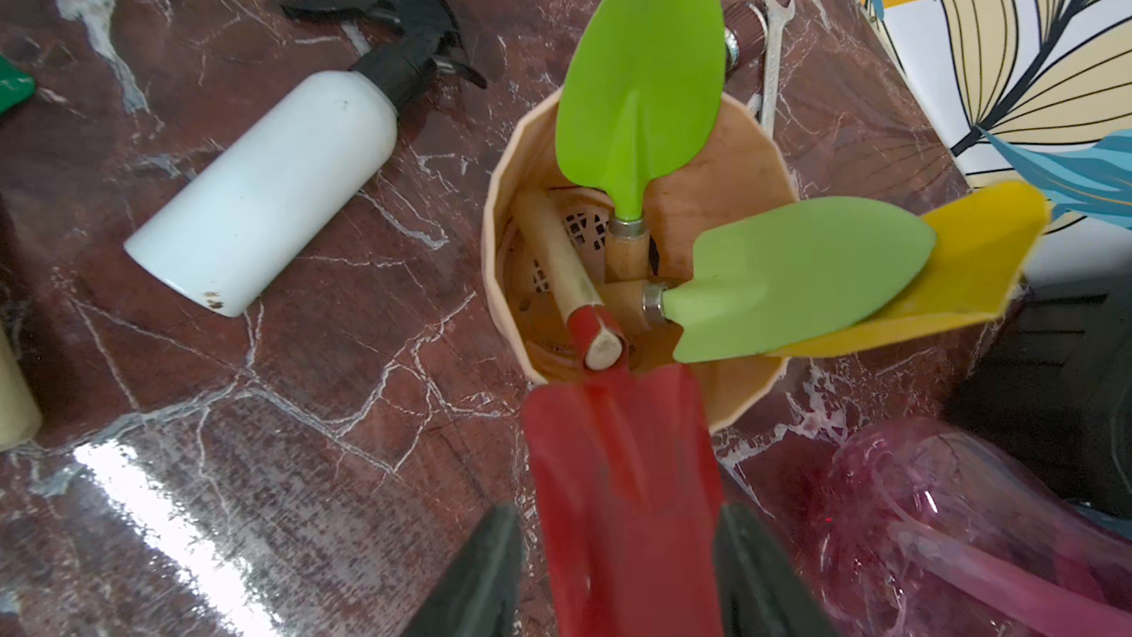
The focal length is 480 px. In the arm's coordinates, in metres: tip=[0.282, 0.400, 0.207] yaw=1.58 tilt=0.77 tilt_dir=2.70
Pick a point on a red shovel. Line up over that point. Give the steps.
Red shovel: at (626, 499)
Spot straight below the gripper: (544, 468)
Gap right in the picture: about 0.026 m
Gap up in the picture: about -0.009 m
Picture right, in the arm's axes = (cos(yaw), sin(yaw)) = (cos(1.58), sin(1.58)) = (-0.009, 1.000)
Picture up, in the arm's axes = (-sin(yaw), cos(yaw)) = (-1.000, -0.009)
Move = gap right * picture right + gap up * picture up = 0.026 * (-0.009, 1.000) + (-0.009) * (-1.000, -0.009) = (0.009, 0.026) m
New position = tip + move = (0.282, 0.400) + (0.009, 0.026) = (0.291, 0.426) m
Length of the move = sqrt(0.009^2 + 0.026^2) = 0.028 m
Lined up before the move (within 0.02 m)? 0.028 >= 0.02, so no
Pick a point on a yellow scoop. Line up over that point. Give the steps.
Yellow scoop: at (977, 263)
Spot straight below the gripper: (544, 468)
Gap right in the picture: about 0.108 m
Gap up in the picture: about 0.057 m
Picture right, in the arm's axes = (cos(yaw), sin(yaw)) = (cos(1.58), sin(1.58)) = (-0.009, 1.000)
Picture up, in the arm's axes = (-sin(yaw), cos(yaw)) = (-1.000, -0.009)
Move = gap right * picture right + gap up * picture up = 0.108 * (-0.009, 1.000) + 0.057 * (-1.000, -0.009) = (-0.058, 0.107) m
New position = tip + move = (0.282, 0.400) + (-0.058, 0.107) = (0.224, 0.507) m
Length of the move = sqrt((-0.058)^2 + 0.107^2) = 0.122 m
Lined up before the move (within 0.02 m)? 0.122 >= 0.02, so no
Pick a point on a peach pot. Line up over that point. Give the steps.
Peach pot: at (745, 379)
Spot straight below the gripper: (544, 468)
Gap right in the picture: about 0.085 m
Gap up in the picture: about 0.025 m
Picture right, in the arm's axes = (cos(yaw), sin(yaw)) = (cos(1.58), sin(1.58)) = (-0.009, 1.000)
Picture up, in the arm's axes = (-sin(yaw), cos(yaw)) = (-1.000, -0.009)
Move = gap right * picture right + gap up * picture up = 0.085 * (-0.009, 1.000) + 0.025 * (-1.000, -0.009) = (-0.026, 0.085) m
New position = tip + move = (0.282, 0.400) + (-0.026, 0.085) = (0.256, 0.485) m
Length of the move = sqrt((-0.026)^2 + 0.085^2) = 0.089 m
Lined up before the move (within 0.02 m)? 0.089 >= 0.02, so no
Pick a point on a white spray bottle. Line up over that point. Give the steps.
White spray bottle: at (262, 188)
Spot straight below the gripper: (544, 468)
Gap right in the picture: about -0.106 m
Gap up in the picture: about 0.097 m
Picture right, in the arm's axes = (cos(yaw), sin(yaw)) = (cos(1.58), sin(1.58)) = (-0.009, 1.000)
Picture up, in the arm's axes = (-sin(yaw), cos(yaw)) = (-1.000, -0.009)
Move = gap right * picture right + gap up * picture up = -0.106 * (-0.009, 1.000) + 0.097 * (-1.000, -0.009) = (-0.096, -0.107) m
New position = tip + move = (0.282, 0.400) + (-0.096, -0.107) = (0.186, 0.293) m
Length of the move = sqrt((-0.096)^2 + (-0.107)^2) = 0.144 m
Lined up before the move (within 0.02 m)? 0.144 >= 0.02, so no
